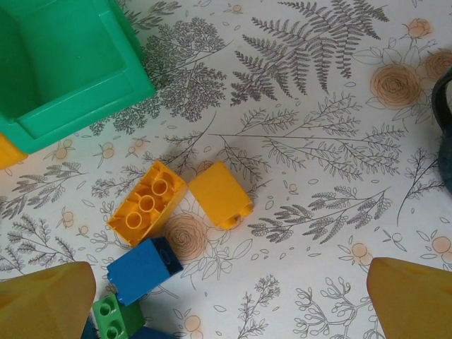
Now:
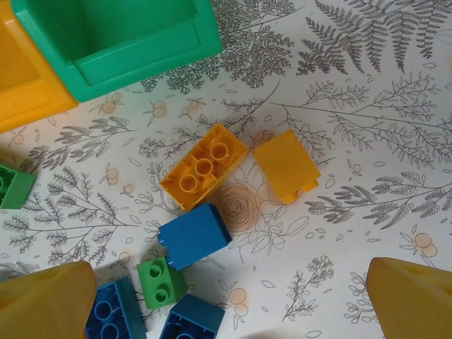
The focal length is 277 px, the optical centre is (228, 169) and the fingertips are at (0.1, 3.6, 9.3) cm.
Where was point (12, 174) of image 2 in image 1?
out of view
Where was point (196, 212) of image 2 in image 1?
[140, 247]
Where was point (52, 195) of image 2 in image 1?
[12, 244]
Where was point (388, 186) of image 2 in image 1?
[323, 201]
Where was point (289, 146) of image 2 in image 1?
[219, 176]
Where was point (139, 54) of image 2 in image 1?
[77, 105]
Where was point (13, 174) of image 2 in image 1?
out of view
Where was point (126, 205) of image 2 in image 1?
[82, 246]
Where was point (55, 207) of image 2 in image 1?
[15, 255]
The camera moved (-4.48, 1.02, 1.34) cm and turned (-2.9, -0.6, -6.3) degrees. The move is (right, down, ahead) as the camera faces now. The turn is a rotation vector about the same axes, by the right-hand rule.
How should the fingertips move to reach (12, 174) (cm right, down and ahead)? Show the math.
Same point in image 1: out of view, so can't triangulate
Depth by eye ≈ 22.5 cm
Right of the camera ≈ -17.8 cm
Down from the camera ≈ 0.5 cm
Offset = (right, down, depth) − fingertips = (-17.8, 0.5, 22.5) − (0.1, 3.6, 9.3) = (-17.9, -3.1, 13.2) cm
Between the fingers? no
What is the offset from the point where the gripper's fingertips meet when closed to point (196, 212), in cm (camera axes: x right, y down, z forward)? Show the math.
Same point in image 1: (140, 247)
Lens distortion: small
Without the rotation = (140, 247) rotated by (2.9, 0.6, 6.3) degrees = (137, 222)
Disparity in x = 137 − 196 = -59 px
Pixels from centre = 137 − 228 = -91 px
Depth = (focal length × move right − pixels from centre × move ahead) / disparity = (277 × (-4.48) − (-91) × 1.34) / (-59) = (-1240.96 − (-121.94)) / (-59) = -1119.02 / (-59) = 19.0 cm
Right of the camera = (x − centre x) × depth / focal length = (196 − 228) × 19.0 / 277 = -2.2 cm
Down from the camera = (y − centre y) × depth / focal length = (212 − 169) × 19.0 / 277 = 2.9 cm
Offset = (right, down, depth) − fingertips = (-2.2, 2.9, 19.0) − (0.1, 3.6, 9.3) = (-2.3, -0.7, 9.7) cm
Between the fingers? no
